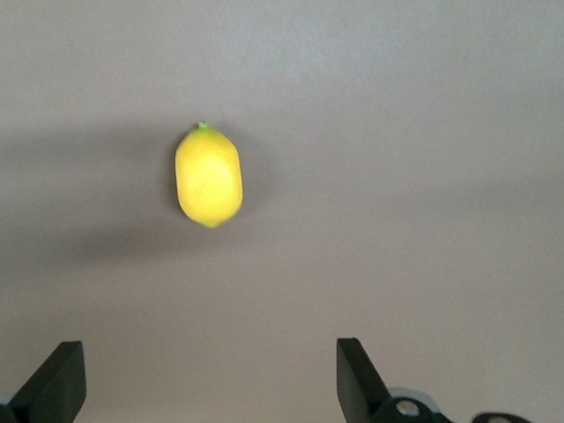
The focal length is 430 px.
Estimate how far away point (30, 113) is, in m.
0.390
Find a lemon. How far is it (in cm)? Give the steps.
Position in the image: (208, 176)
Opposite edges: (204, 123), (212, 228)
Apparent size = sqrt((212 - 204)**2 + (228 - 123)**2) = 105 px
Real size ~ 9.4 cm
Distance from the camera = focal length * real size / apparent size = 430 * 9.4 / 105 = 38.5 cm
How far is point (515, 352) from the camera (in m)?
0.490
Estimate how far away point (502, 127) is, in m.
0.427
